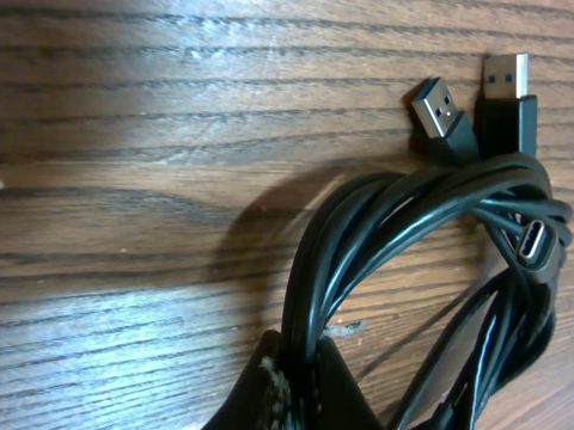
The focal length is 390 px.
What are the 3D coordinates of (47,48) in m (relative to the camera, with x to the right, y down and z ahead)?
(-0.042, -0.030, 0.070)

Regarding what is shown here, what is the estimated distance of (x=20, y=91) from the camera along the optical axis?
0.233 ft

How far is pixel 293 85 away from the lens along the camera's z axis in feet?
0.30

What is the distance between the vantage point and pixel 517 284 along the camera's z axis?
0.15 meters

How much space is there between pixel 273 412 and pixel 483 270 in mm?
132

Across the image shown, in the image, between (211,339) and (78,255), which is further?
(211,339)

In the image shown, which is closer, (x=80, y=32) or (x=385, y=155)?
(x=80, y=32)

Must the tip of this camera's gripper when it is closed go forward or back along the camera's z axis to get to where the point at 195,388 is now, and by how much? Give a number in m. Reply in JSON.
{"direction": "forward", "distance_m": 0.021}

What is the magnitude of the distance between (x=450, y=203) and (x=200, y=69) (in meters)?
0.07

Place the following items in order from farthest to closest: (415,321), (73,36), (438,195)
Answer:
(415,321), (438,195), (73,36)

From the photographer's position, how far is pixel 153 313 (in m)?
0.10

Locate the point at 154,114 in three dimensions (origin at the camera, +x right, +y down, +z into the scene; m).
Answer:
(-0.027, -0.021, 0.082)

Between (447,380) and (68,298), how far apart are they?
163 mm

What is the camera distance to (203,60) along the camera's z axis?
8.2 centimetres

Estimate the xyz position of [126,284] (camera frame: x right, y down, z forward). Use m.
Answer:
(-0.038, 0.017, 0.094)

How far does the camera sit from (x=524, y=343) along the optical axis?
0.15 meters

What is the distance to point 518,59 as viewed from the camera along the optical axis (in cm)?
10.9

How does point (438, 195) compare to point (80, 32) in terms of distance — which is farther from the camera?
point (438, 195)

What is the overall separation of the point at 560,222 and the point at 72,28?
0.15m

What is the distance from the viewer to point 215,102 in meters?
0.09

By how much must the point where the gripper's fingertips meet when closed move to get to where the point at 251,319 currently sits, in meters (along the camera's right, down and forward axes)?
(-0.014, -0.003, 0.020)

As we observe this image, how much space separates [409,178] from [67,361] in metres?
0.10

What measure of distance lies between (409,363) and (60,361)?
129mm

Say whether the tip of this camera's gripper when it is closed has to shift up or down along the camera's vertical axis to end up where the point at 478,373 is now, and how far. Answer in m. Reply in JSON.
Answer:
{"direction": "down", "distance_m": 0.031}

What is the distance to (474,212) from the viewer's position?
0.373ft

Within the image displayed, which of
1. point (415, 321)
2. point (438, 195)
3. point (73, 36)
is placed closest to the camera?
point (73, 36)

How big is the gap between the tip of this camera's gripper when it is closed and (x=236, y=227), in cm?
3.5
